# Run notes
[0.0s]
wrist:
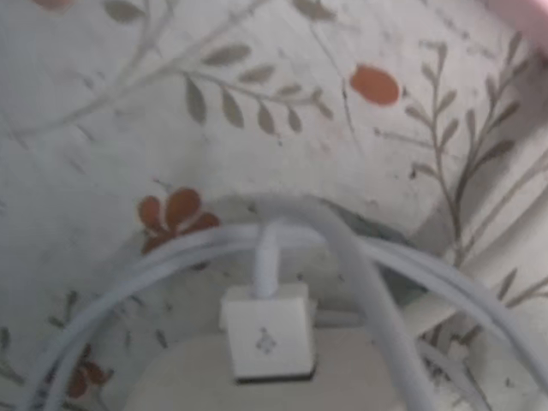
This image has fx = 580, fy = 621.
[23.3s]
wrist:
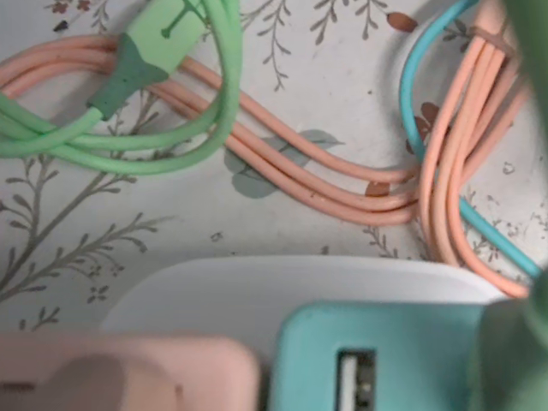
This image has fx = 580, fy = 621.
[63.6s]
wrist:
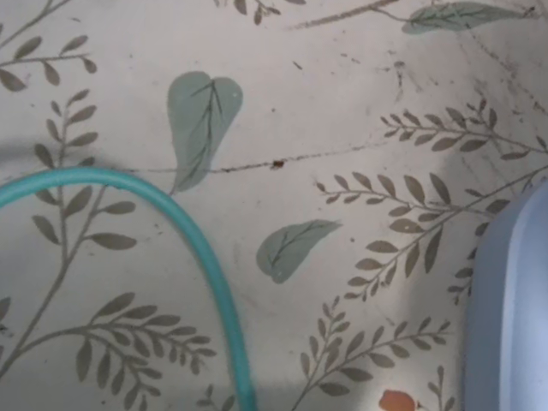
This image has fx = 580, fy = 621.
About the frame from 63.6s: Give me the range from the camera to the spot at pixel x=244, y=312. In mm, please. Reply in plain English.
Close to 155 millimetres.
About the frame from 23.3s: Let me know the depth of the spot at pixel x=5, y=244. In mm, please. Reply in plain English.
Estimated at 175 millimetres.
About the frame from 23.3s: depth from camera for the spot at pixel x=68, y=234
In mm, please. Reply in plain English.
Roughly 173 millimetres.
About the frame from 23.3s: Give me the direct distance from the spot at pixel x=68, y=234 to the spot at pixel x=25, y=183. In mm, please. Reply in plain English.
It comes to 19 millimetres.
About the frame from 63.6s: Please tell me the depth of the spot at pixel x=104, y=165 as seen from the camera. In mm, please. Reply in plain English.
163 millimetres, roughly.
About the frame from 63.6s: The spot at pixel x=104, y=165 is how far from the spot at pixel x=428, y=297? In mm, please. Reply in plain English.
Approximately 90 millimetres.
